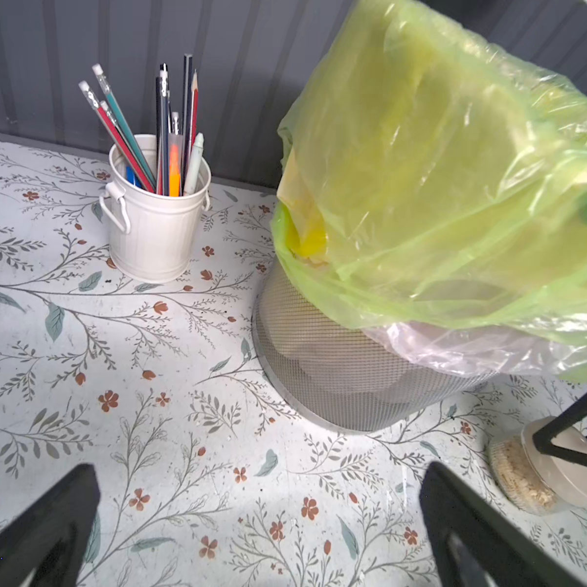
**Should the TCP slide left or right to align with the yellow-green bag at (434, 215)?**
The yellow-green bag at (434, 215)? right.

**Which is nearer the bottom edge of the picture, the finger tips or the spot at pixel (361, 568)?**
The spot at pixel (361, 568) is closer to the bottom edge than the finger tips.

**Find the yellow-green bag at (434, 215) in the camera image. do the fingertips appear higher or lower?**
The fingertips are lower in the camera image.

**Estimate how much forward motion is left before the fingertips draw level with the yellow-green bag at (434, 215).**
Close to 8.1 cm.

